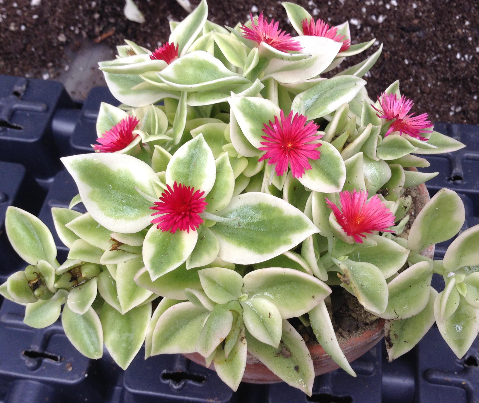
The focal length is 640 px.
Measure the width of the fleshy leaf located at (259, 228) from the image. 1 in
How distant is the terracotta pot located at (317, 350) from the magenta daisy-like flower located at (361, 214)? 3 in
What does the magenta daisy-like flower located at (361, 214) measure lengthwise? 1 in
